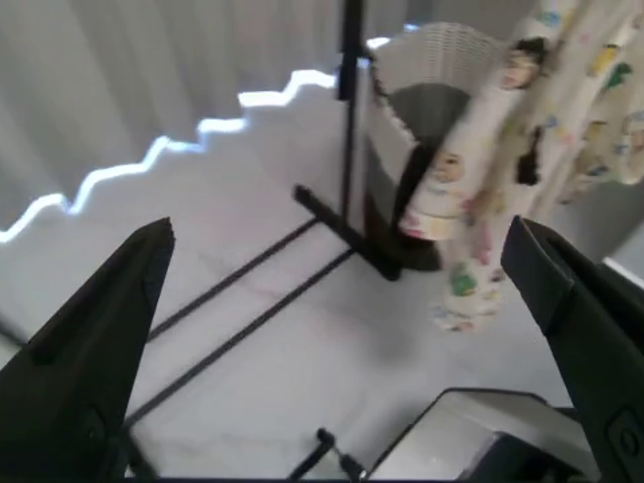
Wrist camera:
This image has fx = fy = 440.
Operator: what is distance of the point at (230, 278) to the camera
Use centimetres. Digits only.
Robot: 110.0
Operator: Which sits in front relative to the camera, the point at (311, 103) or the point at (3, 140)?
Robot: point at (3, 140)
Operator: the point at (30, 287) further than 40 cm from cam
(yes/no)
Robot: yes
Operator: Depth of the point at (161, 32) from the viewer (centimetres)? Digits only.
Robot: 106.9
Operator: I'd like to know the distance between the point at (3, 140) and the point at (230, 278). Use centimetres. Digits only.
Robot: 60.9
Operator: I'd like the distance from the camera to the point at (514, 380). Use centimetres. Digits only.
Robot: 99.5
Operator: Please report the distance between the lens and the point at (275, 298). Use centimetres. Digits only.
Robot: 108.0
